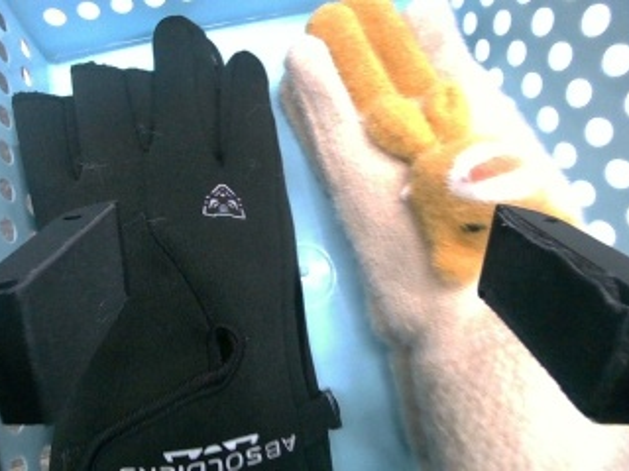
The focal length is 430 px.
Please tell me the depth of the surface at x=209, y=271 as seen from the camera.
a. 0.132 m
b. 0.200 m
a
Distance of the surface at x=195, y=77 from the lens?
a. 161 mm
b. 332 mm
a
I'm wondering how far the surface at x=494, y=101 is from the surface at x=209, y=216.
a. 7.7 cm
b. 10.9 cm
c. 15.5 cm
b
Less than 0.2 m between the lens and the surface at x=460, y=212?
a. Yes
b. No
a
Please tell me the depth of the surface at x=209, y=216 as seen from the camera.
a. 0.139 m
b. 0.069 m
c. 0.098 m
a
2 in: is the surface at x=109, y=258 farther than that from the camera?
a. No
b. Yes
b
